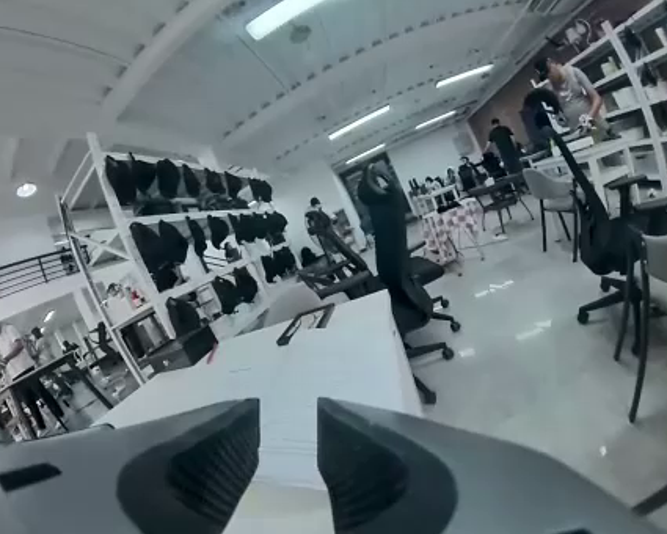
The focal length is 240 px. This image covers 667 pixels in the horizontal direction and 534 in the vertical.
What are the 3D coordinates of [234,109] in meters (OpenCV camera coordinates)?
(-1.175, -2.049, 2.560)

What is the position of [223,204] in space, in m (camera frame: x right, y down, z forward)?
(-0.986, -0.585, 1.983)

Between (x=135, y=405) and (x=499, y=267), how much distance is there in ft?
8.775

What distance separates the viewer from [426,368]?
127.4cm

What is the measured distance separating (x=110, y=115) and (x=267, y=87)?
182.8cm

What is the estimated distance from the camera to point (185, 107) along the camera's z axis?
2.010 meters

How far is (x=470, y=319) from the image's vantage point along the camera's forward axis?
61.19 inches

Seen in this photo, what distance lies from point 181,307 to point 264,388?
86.9 centimetres

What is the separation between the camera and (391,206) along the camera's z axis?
41.79 inches

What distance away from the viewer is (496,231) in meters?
3.011

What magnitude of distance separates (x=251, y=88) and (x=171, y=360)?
119.19 inches

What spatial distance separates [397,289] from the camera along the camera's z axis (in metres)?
1.134

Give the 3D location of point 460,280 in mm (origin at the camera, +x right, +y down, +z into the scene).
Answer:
(1215, 114, 2193)

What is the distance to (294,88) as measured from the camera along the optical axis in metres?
2.762

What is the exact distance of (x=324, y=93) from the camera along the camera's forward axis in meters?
3.126

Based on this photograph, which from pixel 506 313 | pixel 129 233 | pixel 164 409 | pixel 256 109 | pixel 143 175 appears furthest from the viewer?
pixel 256 109

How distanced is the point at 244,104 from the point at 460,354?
3.394 metres

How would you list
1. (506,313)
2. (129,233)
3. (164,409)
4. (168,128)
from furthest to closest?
(168,128), (506,313), (129,233), (164,409)

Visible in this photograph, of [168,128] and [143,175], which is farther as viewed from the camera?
[168,128]

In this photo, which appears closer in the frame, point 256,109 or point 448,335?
point 448,335

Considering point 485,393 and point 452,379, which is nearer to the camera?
point 485,393

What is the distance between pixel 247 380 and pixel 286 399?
0.402ft

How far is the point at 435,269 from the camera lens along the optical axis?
147.9cm
